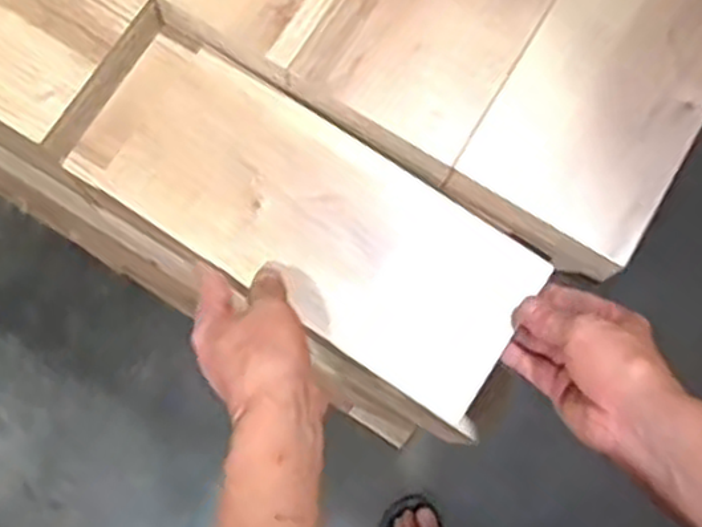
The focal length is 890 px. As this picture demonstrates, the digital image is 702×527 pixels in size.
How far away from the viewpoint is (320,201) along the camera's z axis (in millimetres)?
624

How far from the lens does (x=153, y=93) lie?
648 millimetres

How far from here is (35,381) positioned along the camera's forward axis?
1384 mm

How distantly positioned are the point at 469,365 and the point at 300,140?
197 mm

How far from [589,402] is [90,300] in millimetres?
1094

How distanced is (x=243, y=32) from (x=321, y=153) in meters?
0.10

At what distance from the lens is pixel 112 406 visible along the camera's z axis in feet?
4.59

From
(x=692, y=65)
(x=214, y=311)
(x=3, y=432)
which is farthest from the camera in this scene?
(x=3, y=432)

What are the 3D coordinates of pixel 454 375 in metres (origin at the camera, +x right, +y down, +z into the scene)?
(0.071, 0.076, 0.612)

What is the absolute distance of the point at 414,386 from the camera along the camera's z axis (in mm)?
605

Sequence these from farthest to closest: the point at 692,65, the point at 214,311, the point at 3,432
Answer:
the point at 3,432
the point at 692,65
the point at 214,311

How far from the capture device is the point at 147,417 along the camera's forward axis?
1.42 m

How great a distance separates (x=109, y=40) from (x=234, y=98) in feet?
0.31

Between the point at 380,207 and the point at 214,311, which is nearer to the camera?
the point at 214,311

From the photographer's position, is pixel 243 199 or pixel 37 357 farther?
pixel 37 357

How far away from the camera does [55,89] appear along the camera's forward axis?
602 mm

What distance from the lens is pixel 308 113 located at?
0.64m

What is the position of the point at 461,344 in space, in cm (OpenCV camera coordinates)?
(7.6, 5.5, 61.4)

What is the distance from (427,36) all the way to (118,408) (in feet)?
3.17

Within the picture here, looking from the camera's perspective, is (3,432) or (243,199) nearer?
(243,199)

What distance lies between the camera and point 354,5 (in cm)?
61.5

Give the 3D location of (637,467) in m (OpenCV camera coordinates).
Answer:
(0.161, 0.114, 0.503)

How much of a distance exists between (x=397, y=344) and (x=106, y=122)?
0.27 m
